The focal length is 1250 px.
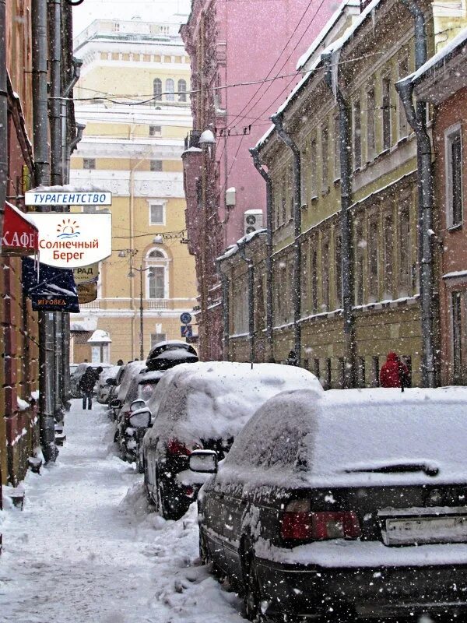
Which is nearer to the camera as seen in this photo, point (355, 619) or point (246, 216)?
point (355, 619)

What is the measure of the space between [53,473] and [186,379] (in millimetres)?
7343

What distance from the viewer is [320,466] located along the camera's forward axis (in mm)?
5855

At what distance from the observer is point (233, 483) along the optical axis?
23.5ft

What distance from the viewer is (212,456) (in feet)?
26.3

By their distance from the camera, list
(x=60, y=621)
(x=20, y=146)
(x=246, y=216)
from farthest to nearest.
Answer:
(x=246, y=216) → (x=20, y=146) → (x=60, y=621)

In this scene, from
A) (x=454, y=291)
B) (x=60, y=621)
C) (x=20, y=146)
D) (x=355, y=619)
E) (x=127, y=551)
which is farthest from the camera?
(x=454, y=291)

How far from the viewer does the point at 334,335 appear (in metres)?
34.3

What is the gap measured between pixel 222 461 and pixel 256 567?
1.95 metres

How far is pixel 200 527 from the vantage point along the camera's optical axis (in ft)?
27.6

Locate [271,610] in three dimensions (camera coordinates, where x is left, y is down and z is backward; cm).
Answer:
(-18, 143, -602)

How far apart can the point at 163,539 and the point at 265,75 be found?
5137 cm

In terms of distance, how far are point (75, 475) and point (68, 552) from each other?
7.80 meters

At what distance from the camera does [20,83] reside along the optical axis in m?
18.0

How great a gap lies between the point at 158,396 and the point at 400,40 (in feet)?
52.4

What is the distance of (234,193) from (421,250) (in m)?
32.5

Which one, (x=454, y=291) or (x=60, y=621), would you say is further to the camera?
(x=454, y=291)

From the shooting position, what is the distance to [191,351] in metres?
28.7

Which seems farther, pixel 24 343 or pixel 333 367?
pixel 333 367

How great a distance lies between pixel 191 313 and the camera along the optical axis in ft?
259

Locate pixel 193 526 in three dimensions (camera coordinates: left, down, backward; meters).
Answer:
(0.32, 1.70, -9.91)

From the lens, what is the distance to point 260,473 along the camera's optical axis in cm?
664

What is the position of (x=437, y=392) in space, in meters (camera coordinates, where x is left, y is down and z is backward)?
(-1.06, 0.42, -6.55)
